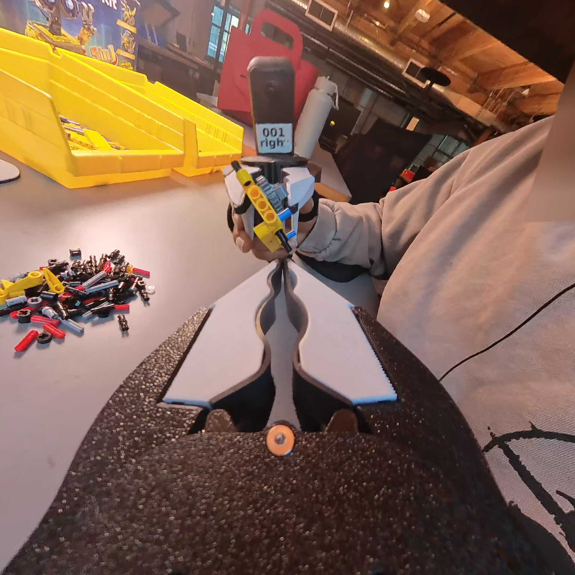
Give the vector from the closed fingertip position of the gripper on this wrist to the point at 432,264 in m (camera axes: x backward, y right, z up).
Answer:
(-0.125, 0.167, 0.012)

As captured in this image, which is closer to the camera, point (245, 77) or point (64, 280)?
point (64, 280)

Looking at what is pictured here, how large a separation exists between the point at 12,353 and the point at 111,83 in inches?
19.35

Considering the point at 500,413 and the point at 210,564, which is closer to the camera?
the point at 210,564

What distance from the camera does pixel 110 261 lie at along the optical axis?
248 mm

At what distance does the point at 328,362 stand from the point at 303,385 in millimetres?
10

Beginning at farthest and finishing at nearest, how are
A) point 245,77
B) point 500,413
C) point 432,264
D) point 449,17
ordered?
point 449,17 → point 245,77 → point 432,264 → point 500,413

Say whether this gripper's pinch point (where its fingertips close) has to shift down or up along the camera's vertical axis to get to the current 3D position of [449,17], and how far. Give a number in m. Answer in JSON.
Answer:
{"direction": "up", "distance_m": 4.414}

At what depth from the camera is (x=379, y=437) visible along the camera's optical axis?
0.184 ft

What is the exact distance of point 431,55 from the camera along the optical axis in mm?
4982

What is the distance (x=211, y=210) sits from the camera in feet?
1.40

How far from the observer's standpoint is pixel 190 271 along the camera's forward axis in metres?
0.29

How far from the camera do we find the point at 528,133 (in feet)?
0.86

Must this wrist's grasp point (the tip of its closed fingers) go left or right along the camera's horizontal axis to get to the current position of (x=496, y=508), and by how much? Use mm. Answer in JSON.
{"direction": "right", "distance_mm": 40}

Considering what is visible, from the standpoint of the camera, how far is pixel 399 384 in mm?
68

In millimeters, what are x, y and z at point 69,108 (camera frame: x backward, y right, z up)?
(-455, -411, 337)

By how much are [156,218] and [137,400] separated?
0.34m

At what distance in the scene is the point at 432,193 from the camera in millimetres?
348

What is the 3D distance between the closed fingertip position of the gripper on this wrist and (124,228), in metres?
0.25

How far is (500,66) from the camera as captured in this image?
4386mm

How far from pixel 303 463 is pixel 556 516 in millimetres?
209

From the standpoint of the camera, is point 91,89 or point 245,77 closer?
point 91,89

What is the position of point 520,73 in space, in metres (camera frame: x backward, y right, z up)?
(-4.114, 3.976, 3.654)

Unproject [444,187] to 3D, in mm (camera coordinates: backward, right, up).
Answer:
(-339, 221, 140)

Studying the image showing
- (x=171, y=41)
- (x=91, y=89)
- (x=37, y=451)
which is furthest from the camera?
(x=171, y=41)

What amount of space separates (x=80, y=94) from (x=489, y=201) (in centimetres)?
67.0

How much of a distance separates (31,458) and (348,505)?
0.18 meters
